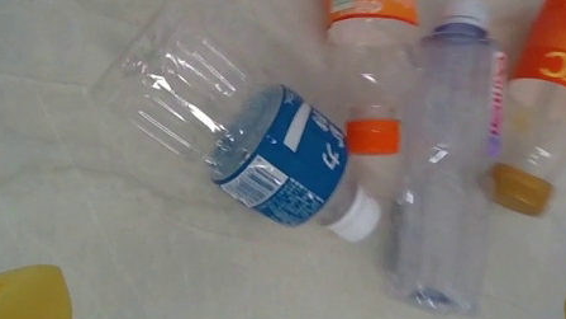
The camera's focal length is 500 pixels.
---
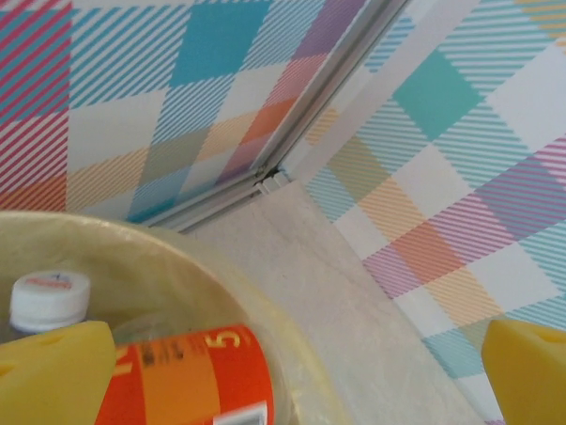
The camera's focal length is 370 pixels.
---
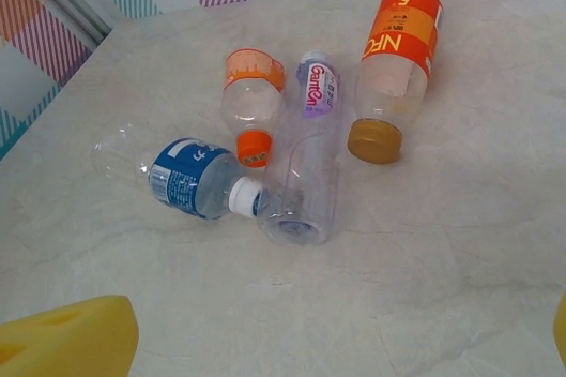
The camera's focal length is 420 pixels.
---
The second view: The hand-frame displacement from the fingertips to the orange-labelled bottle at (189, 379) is 43 mm left, 56 mm down and 32 mm forward.
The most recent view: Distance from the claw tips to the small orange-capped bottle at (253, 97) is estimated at 301 mm.
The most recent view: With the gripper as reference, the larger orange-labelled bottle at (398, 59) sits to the right.
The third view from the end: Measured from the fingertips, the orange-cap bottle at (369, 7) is 195 mm away.
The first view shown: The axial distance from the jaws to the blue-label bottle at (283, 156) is 128 mm.
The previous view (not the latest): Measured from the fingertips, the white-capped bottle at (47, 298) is 134 mm away.
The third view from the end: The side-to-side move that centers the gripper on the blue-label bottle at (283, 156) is 14 mm left.
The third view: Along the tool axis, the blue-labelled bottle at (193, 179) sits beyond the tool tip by 219 mm.
